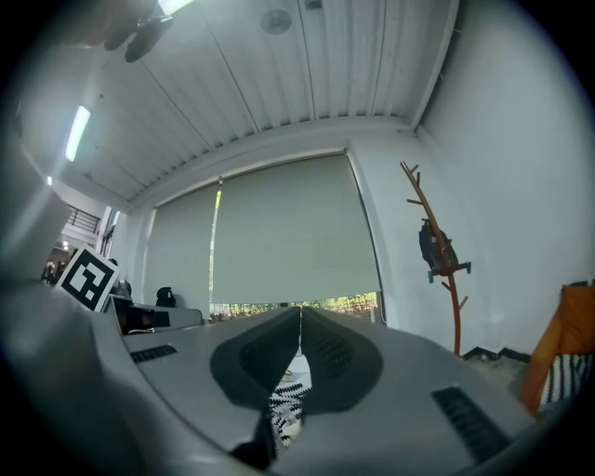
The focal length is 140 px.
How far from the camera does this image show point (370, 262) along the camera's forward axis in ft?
3.945

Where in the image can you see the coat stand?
(456,311)

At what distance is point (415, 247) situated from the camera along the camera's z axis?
98.1cm

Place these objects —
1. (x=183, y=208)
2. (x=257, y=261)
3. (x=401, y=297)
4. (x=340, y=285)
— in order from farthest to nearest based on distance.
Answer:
(x=183, y=208) > (x=257, y=261) > (x=340, y=285) > (x=401, y=297)

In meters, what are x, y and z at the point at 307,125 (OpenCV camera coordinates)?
(0.095, -1.408, 1.440)

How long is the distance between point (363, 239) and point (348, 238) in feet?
0.475

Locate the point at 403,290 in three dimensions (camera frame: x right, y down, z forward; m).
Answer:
(0.810, 0.394, 0.910)

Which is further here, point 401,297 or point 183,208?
point 183,208

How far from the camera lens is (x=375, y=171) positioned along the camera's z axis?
1.230m

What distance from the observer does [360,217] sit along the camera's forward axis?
1336 millimetres

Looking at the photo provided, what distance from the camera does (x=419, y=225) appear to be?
102.1 cm

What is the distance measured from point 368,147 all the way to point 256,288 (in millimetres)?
1942

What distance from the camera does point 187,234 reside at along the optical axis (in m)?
1.664

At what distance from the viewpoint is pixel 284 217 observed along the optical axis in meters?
1.453

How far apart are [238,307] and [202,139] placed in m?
2.186

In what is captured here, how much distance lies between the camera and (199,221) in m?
1.678

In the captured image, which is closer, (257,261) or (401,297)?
(401,297)

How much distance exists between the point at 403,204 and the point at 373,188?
31.3 centimetres
